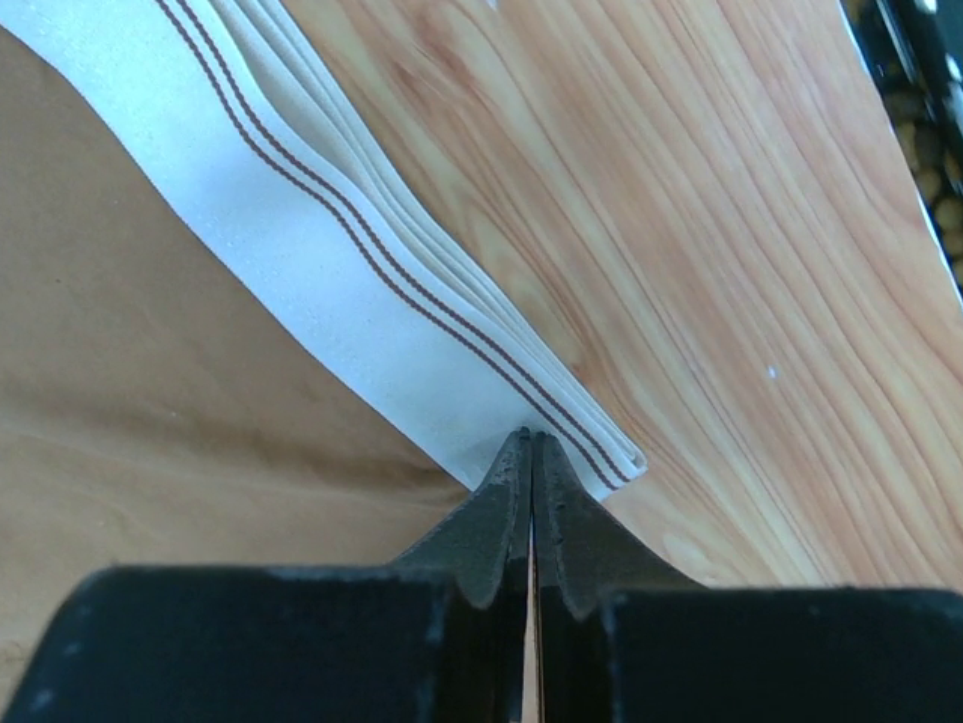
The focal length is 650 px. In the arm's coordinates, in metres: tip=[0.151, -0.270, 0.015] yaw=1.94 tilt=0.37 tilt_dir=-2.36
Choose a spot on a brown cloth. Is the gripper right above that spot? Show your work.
Brown cloth: pixel (127, 430)
Going straight down, the gripper lands at: (537, 427)
Offset right in the image ≈ -0.108 m
Offset up in the image ≈ -0.011 m
Image right, in the arm's axes = (cos(yaw), sin(yaw)) = (cos(1.94), sin(1.94)) = (-0.361, 0.933)
Image up, in the arm's axes = (-sin(yaw), cos(yaw)) = (-0.933, -0.361)
Move = offset right × image right + offset up × image up = -0.108 × (-0.361, 0.933) + (-0.011) × (-0.933, -0.361) = (0.049, -0.097) m
Target = tip + move = (0.151, -0.270) + (0.049, -0.097) = (0.200, -0.367) m
Distance to move = √(0.049² + (-0.097)²) = 0.109 m
Lined up (within 0.02 m)? 0.109 ≥ 0.02, so no
